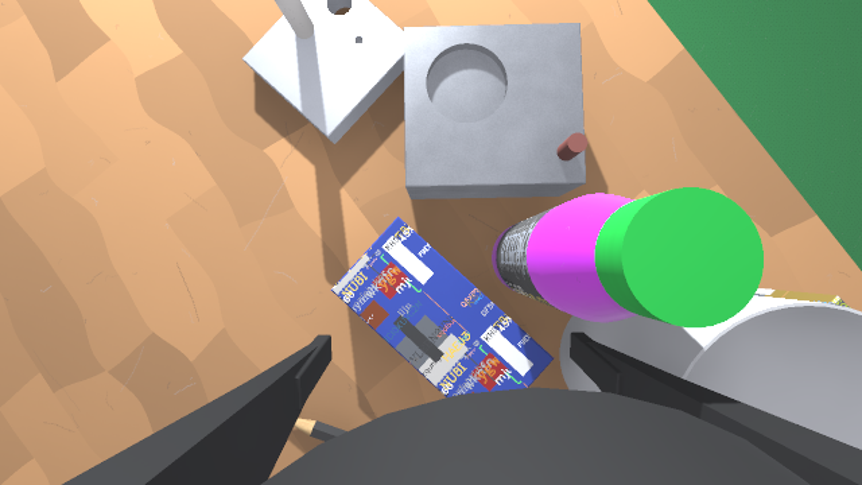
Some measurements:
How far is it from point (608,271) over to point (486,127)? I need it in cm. 11.5 centimetres.
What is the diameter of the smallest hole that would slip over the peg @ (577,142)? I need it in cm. 0.9 centimetres.
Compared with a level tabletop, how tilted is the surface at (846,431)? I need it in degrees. 89°.
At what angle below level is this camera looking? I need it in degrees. 87°.
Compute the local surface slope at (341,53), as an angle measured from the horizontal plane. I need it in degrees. 0°.
